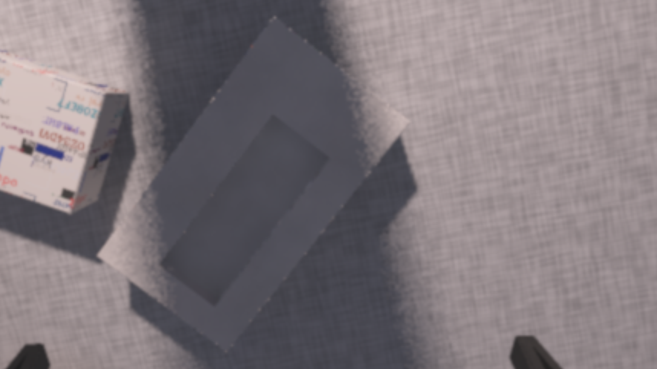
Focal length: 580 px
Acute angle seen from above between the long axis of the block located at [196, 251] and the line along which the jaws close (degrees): 52 deg
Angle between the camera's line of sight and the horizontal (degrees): 81 deg
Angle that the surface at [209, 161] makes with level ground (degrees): 0 deg
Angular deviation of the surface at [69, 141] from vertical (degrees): 90 deg
